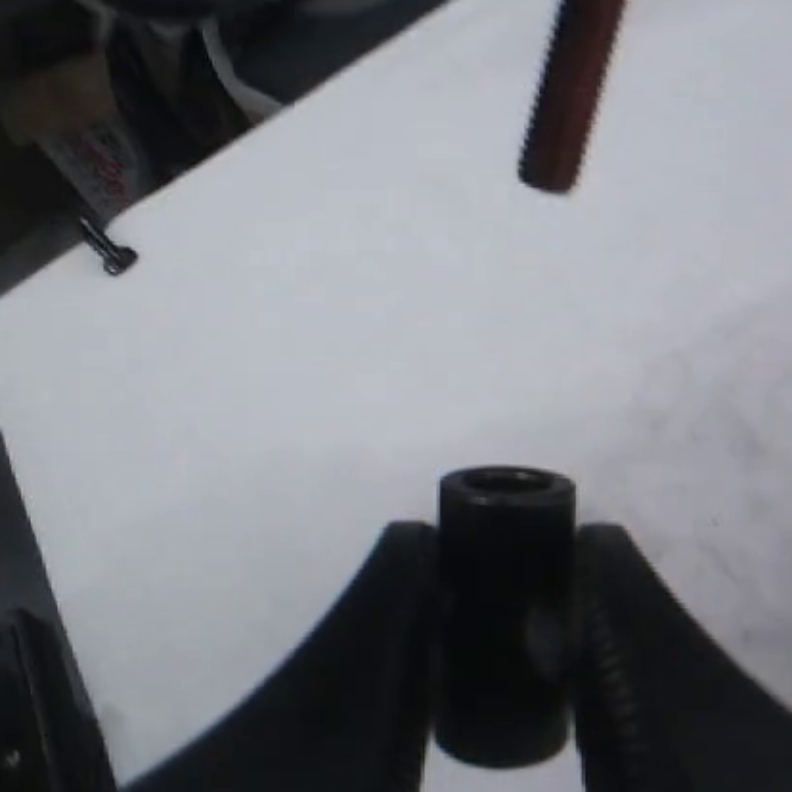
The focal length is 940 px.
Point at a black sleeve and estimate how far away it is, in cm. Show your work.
Location: (506, 620)
Endpoints: (505, 768), (507, 467)
Span in pixels = √((507 − 505)² + (768 − 467)²) = 301 px
Real span ≈ 3.5 cm
Depth = focal length × real span ÷ span in pixels = 940 × 3.5 ÷ 301 = 10.9 cm
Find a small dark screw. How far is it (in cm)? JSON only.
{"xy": [104, 251], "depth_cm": 65.2}
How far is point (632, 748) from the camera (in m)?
0.081
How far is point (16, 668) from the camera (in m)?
0.446
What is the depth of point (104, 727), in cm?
41.8
